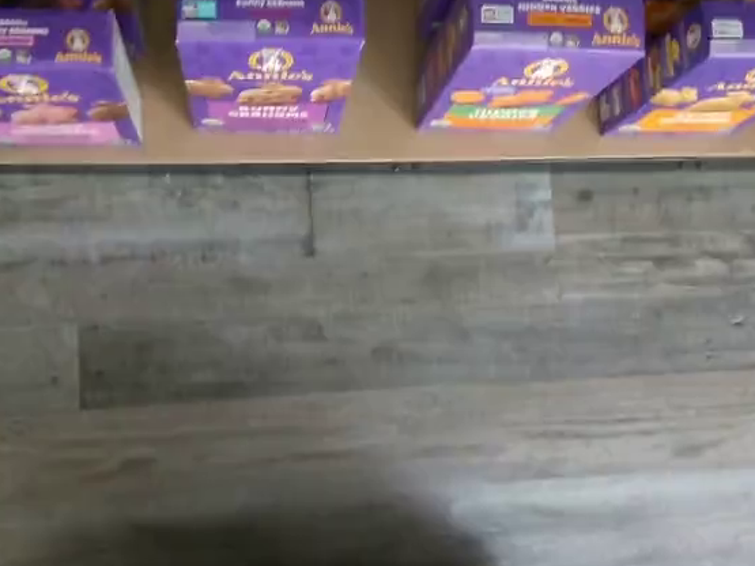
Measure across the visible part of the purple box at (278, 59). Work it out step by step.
Physical size ≈ 13.8 cm
Edge pixels: (179, 57), (359, 61)
Size in pixels = sqrt((359 - 179)^2 + (61 - 57)^2) = 180 px
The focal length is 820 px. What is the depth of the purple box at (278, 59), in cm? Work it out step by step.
Distance from the camera = focal length * physical size / size in pixels = 820 * 13.8 / 180 = 62.9 cm
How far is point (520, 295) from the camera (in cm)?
87.9
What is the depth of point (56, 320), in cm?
82.5
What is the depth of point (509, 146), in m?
0.827
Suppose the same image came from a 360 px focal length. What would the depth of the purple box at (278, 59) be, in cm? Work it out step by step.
Distance from the camera = focal length * physical size / size in pixels = 360 * 13.8 / 180 = 27.6 cm
